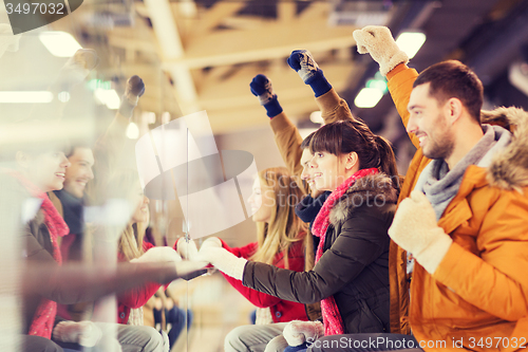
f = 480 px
need width of the white mitten at <419, 232>
Use feet. Return JSON.
Answer:
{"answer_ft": 0.4}
Need depth of the white mitten at <419, 232> from the camera. Use feet. Return JSON.
Answer:
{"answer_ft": 4.4}
